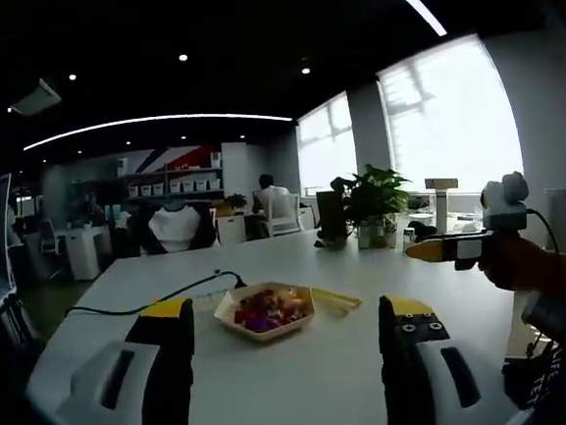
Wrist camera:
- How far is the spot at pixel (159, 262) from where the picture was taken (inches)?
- roughly 30.9 inches
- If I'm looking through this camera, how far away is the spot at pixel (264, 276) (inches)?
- roughly 24.5 inches
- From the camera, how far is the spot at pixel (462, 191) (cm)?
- roughly 153.0 centimetres
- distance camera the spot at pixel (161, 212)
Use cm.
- roughly 103.3 centimetres
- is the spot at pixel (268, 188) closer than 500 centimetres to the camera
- yes
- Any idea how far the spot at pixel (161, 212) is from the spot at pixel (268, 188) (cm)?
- roughly 183.6 centimetres
